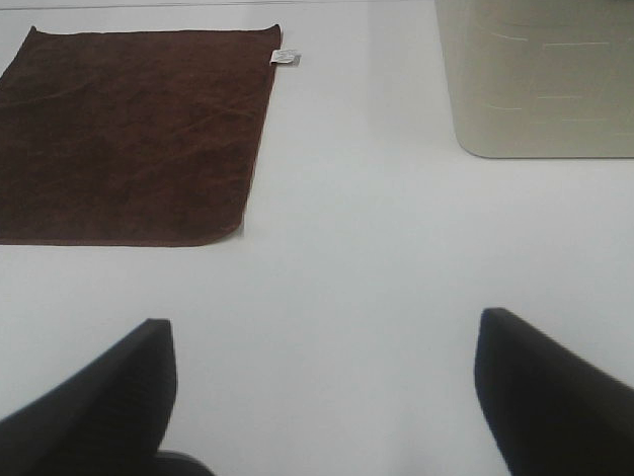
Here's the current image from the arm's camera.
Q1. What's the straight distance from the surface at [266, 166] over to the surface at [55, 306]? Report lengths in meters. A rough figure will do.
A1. 0.21 meters

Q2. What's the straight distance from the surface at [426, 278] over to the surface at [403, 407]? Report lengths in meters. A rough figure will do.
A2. 0.10 meters

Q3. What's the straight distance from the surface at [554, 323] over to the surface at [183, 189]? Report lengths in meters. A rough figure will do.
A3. 0.33 meters

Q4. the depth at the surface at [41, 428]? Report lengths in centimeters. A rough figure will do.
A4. 8 centimeters

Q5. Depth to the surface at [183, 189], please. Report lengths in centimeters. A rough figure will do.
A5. 46 centimeters

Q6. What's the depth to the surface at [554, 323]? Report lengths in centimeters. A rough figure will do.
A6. 37 centimeters

